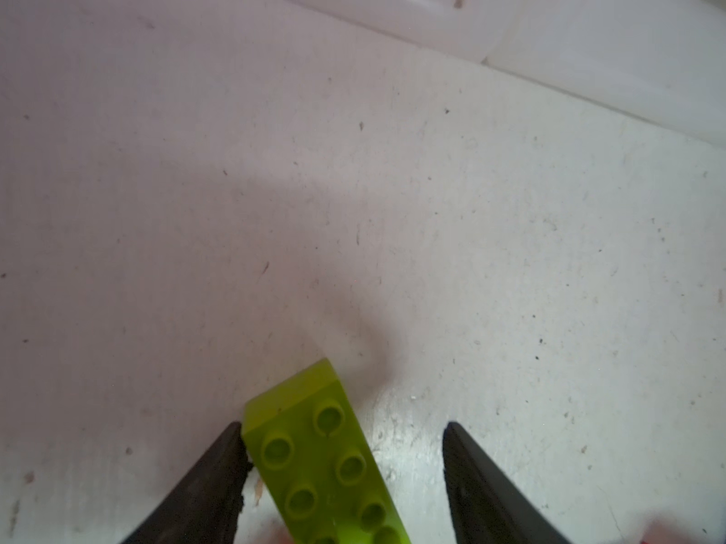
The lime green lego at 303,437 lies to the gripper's left.
